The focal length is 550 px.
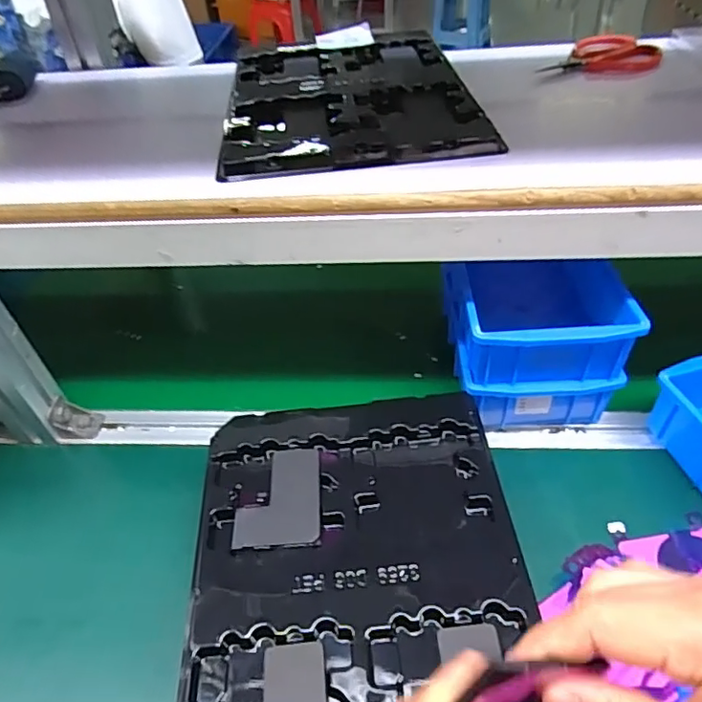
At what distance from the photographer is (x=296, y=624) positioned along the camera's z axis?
0.332 m

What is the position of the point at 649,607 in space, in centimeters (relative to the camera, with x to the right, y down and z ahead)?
(10.5, 9.0, 19.4)

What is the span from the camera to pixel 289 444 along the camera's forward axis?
428 mm

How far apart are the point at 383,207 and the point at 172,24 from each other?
83.7 cm

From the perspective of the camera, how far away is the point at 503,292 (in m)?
0.557

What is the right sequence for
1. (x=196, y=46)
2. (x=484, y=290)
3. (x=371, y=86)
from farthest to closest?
(x=196, y=46), (x=484, y=290), (x=371, y=86)

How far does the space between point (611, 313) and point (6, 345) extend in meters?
0.505

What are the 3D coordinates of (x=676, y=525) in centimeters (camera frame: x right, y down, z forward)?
(25.5, 13.7, 43.1)

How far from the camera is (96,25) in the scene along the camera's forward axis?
0.598 meters

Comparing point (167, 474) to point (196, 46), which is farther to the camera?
point (196, 46)

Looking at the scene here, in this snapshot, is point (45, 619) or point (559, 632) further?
point (45, 619)

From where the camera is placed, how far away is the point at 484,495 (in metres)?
0.382

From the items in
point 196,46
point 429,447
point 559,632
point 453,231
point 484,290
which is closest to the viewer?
point 559,632

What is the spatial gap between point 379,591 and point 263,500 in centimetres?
10.7

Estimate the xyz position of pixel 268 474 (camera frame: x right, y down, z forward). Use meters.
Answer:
(-0.063, 0.094, 0.417)

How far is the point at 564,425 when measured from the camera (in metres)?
0.507

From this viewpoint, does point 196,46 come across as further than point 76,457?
Yes

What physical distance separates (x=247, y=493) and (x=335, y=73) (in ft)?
1.274

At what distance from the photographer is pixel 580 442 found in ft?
1.644

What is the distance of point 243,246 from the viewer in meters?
0.405

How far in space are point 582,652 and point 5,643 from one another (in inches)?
16.29

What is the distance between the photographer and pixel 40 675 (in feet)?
1.284

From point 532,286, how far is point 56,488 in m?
0.494
